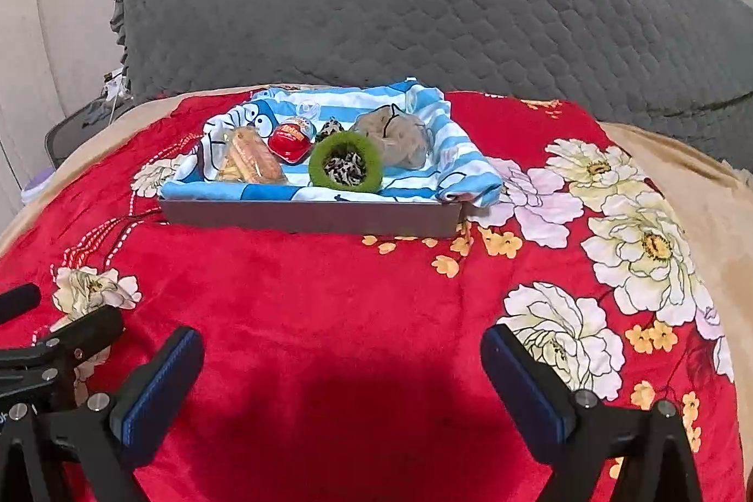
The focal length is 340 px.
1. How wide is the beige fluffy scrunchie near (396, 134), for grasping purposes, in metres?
0.082 metres
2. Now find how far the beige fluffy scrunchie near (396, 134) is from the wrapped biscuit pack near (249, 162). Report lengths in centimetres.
15.7 centimetres
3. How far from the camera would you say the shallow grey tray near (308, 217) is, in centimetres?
29.9 centimetres
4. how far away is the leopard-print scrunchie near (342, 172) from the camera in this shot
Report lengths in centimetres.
33.5 centimetres
